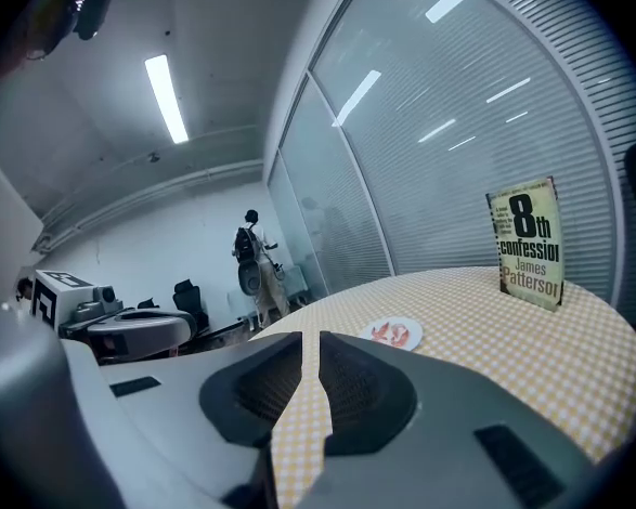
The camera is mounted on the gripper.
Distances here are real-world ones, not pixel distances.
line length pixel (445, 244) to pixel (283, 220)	2.3 meters
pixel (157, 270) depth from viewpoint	2.2 meters
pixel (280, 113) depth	1.5 meters
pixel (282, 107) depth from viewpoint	1.4 meters
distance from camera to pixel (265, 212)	2.9 meters
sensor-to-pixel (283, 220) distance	2.6 meters
